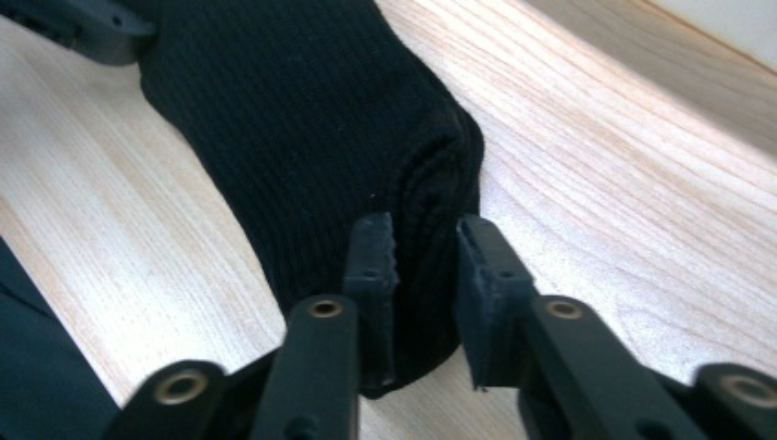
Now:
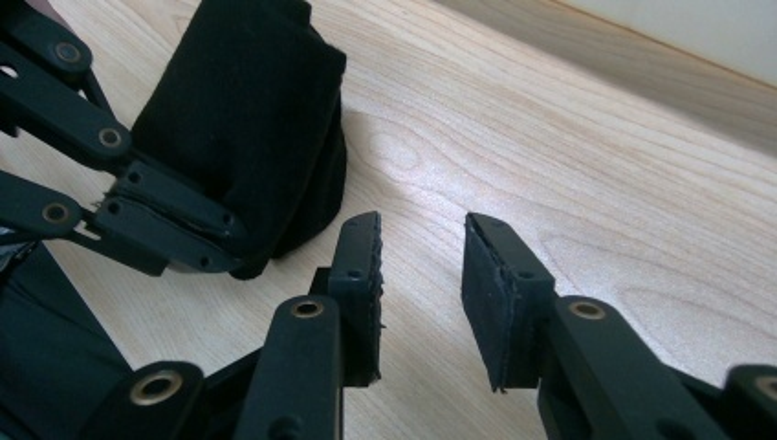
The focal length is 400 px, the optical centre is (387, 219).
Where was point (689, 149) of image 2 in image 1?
out of view
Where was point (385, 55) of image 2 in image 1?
[438, 53]
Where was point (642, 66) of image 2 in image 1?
[757, 106]
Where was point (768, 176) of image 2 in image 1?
out of view
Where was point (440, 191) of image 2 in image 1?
hidden
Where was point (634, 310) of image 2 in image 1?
hidden
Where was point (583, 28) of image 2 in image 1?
[687, 46]
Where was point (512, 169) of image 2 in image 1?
[588, 221]
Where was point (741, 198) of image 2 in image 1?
out of view
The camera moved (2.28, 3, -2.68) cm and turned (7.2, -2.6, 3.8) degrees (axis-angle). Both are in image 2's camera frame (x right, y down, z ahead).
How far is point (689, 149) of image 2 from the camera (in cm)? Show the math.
Same point in image 1: out of view, so can't triangulate
Depth by eye ≈ 13.4 cm
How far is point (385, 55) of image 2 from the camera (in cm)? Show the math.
Same point in image 1: (438, 53)
Lens distortion: small
Corrected for the turn = (438, 53) rotated by (-7.2, 2.6, -3.8) degrees = (445, 105)
Parallax in x = 445 - 385 = 60 px
Pixels from centre = 445 - 387 = 58 px
Depth = (focal length * move right - pixels from centre * move ahead) / parallax = (400 * 2.28 - 58 * (-2.68)) / 60 = (912 - (-155.44)) / 60 = 1067.44 / 60 = 17.8 cm
